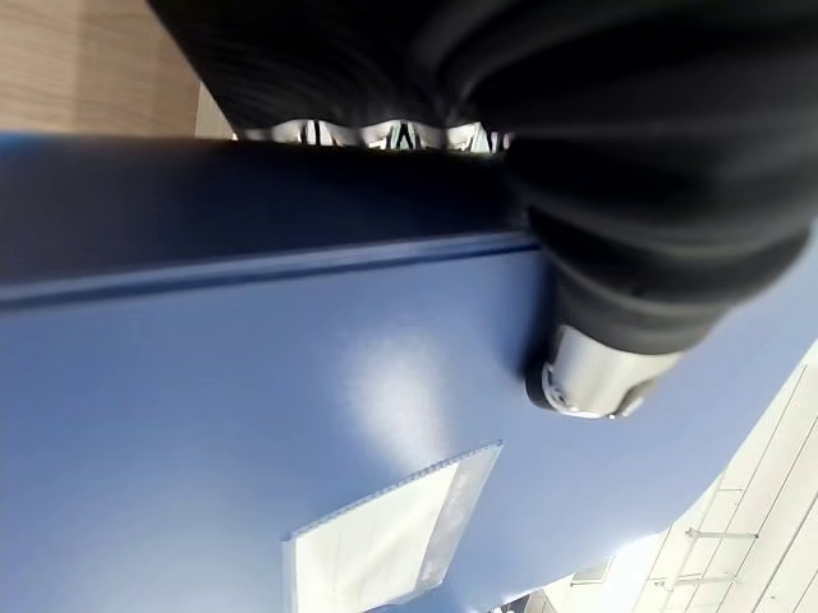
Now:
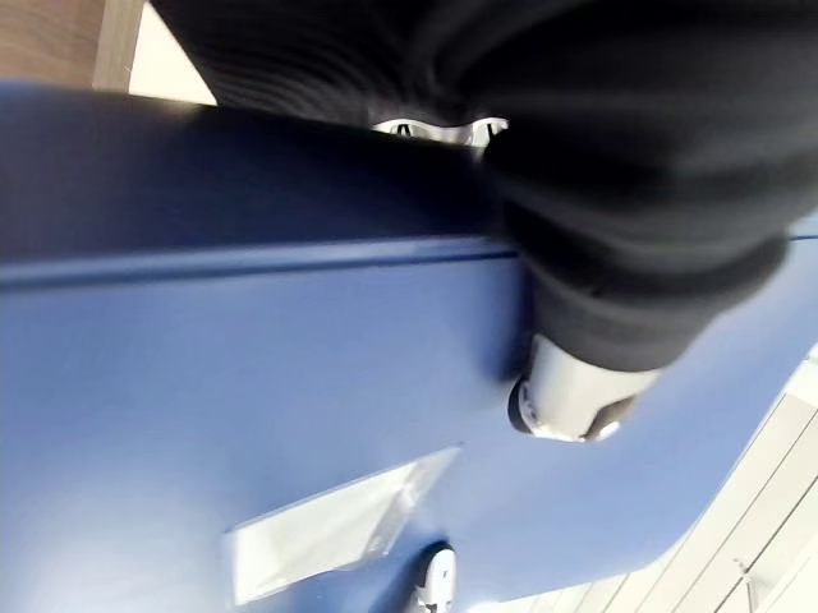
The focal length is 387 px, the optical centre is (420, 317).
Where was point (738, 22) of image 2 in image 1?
on the gripper
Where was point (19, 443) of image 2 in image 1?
out of view
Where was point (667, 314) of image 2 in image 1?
moved
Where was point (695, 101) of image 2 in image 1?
on the gripper
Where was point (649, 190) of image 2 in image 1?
on the gripper
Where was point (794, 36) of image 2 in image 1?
on the gripper
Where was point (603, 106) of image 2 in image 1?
on the gripper
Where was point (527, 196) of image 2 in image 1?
on the gripper
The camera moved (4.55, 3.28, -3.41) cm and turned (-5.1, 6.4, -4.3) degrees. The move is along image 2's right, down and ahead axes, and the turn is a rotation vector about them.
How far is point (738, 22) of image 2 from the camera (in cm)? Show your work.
Same point in image 1: it moves with the camera, so can't triangulate
Depth by eye: about 3.8 cm
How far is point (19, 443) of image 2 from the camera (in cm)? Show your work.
Same point in image 1: out of view, so can't triangulate
Depth by eye: about 5.9 cm
